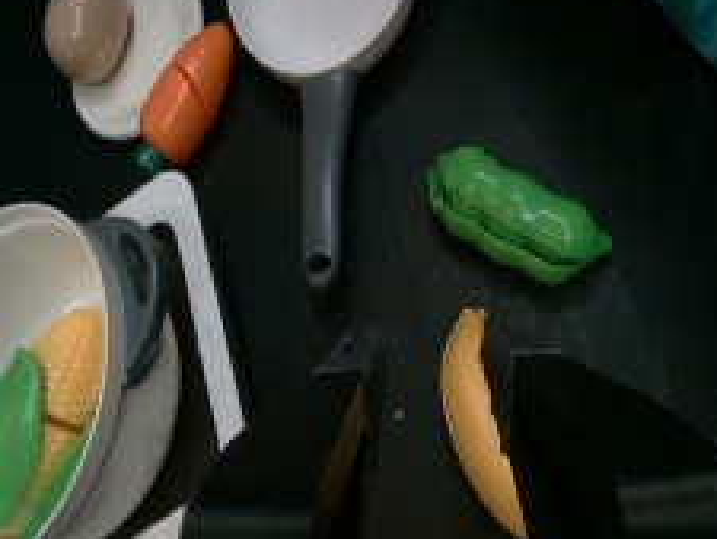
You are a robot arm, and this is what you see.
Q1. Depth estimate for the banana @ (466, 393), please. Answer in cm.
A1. 22.1 centimeters

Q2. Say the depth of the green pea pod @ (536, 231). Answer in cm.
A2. 22.9 centimeters

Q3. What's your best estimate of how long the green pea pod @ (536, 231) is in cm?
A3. 8.6 centimeters

